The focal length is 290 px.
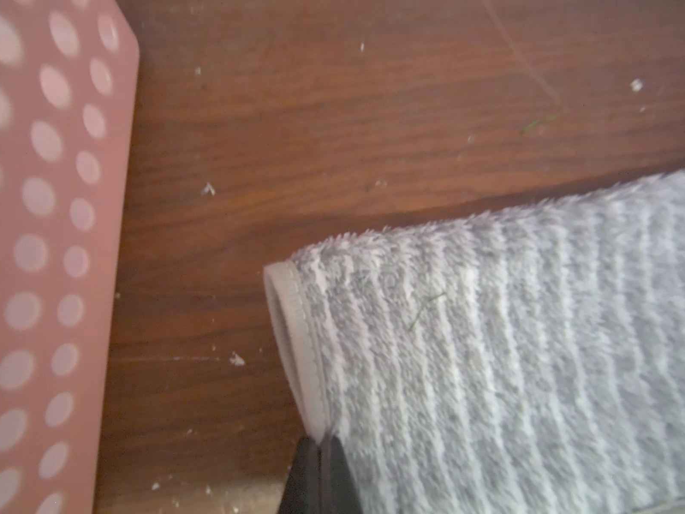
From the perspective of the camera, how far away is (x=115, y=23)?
0.099 meters

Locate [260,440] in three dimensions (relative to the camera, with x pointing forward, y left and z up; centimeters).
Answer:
(11.0, 3.3, -6.9)

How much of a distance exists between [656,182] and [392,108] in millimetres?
103

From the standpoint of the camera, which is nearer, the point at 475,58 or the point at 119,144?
the point at 119,144

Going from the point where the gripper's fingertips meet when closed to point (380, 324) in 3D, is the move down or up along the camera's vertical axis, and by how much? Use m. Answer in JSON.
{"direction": "up", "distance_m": 0.032}

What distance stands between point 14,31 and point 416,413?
0.498 feet

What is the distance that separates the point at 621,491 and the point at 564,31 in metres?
0.179

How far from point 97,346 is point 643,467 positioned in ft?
0.647

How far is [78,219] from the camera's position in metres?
0.087

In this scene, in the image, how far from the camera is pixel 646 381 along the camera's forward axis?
0.365ft

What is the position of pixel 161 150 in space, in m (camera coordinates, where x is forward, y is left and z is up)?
(0.117, 0.078, 0.042)

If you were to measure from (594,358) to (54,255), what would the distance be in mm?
181

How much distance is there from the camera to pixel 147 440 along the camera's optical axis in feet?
0.330

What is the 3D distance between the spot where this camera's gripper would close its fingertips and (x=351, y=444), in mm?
15

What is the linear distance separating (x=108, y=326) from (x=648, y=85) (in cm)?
25.6

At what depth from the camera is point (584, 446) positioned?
10.5 cm

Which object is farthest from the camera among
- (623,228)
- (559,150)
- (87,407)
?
(559,150)

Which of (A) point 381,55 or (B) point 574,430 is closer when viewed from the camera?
(B) point 574,430

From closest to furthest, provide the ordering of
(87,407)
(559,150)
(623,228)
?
(87,407), (623,228), (559,150)

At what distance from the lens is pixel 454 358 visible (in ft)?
0.337

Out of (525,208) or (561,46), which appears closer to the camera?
(525,208)

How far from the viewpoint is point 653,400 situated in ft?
0.363

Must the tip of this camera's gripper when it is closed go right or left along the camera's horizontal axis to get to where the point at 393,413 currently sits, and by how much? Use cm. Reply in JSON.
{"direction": "right", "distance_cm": 2.6}

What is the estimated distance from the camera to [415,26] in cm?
14.7

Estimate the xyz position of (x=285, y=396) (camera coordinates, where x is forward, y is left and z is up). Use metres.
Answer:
(0.113, 0.024, -0.053)

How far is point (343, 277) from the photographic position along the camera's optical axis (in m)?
0.102

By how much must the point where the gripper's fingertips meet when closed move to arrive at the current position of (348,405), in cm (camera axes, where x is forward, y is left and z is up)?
(0.6, -1.0, 0.6)
